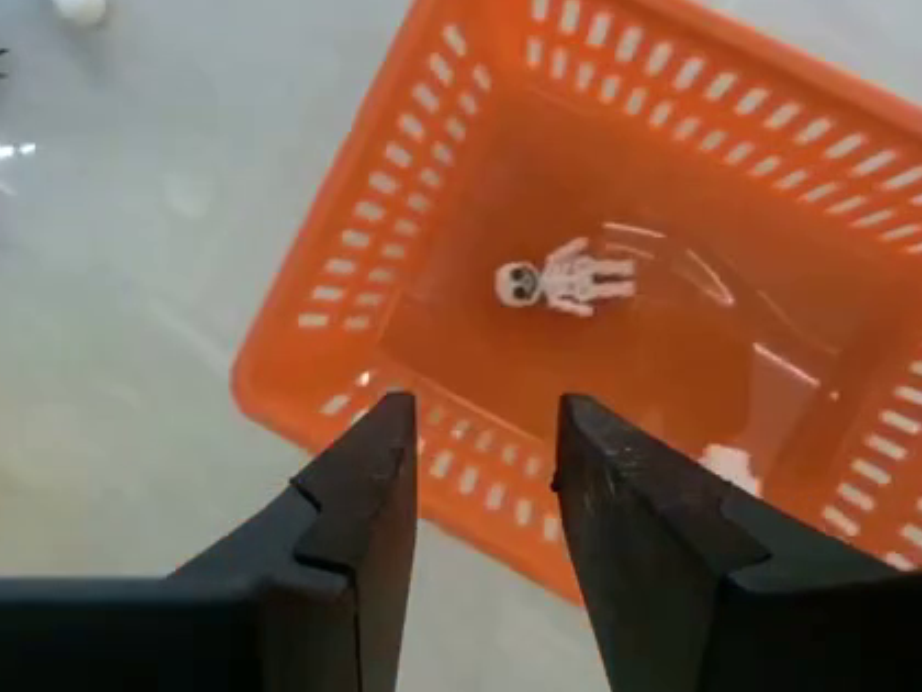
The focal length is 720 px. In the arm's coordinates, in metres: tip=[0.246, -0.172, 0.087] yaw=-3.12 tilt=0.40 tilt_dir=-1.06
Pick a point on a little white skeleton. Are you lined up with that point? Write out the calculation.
Little white skeleton: at (582, 280)
Going straight down, the gripper lands at: (538, 380)
Offset right in the picture ≈ 0.012 m
Offset up in the picture ≈ 0.027 m
Picture right, in the arm's axes = (cos(yaw), sin(yaw)) = (cos(-3.12), sin(-3.12)) = (-1.000, -0.022)
Picture up, in the arm's axes = (-sin(yaw), cos(yaw)) = (0.022, -1.000)
Move = offset right × picture right + offset up × picture up = 0.012 × (-1.000, -0.022) + 0.027 × (0.022, -1.000) = (-0.011, -0.027) m
New position = tip + move = (0.246, -0.172) + (-0.011, -0.027) = (0.235, -0.199) m
Distance to move = √((-0.011)² + (-0.027)²) = 0.029 m
Lined up (within 0.02 m)? 0.029 ≥ 0.02, so no
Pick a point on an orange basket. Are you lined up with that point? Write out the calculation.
Orange basket: at (874, 330)
Going straight down, the gripper lands at: (538, 380)
Offset right in the picture ≈ 0.085 m
Offset up in the picture ≈ 0.014 m
Picture right, in the arm's axes = (cos(yaw), sin(yaw)) = (cos(-3.12), sin(-3.12)) = (-1.000, -0.022)
Picture up, in the arm's axes = (-sin(yaw), cos(yaw)) = (0.022, -1.000)
Move = offset right × picture right + offset up × picture up = 0.085 × (-1.000, -0.022) + 0.014 × (0.022, -1.000) = (-0.085, -0.016) m
New position = tip + move = (0.246, -0.172) + (-0.085, -0.016) = (0.161, -0.188) m
Distance to move = √((-0.085)² + (-0.016)²) = 0.086 m
Lined up (within 0.02 m)? 0.086 ≥ 0.02, so no
